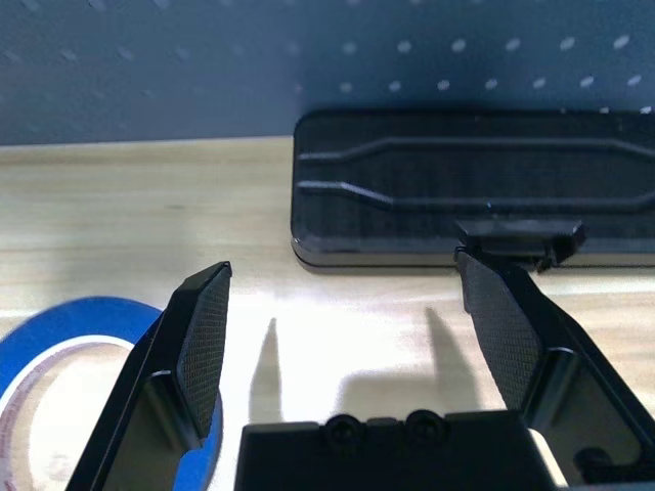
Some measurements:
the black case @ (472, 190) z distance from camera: 8.0 inches.
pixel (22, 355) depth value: 8.1 inches.
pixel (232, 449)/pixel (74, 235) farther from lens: Pixel (74, 235).
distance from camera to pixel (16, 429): 7.7 inches.
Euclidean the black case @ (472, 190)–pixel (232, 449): 6.8 inches.
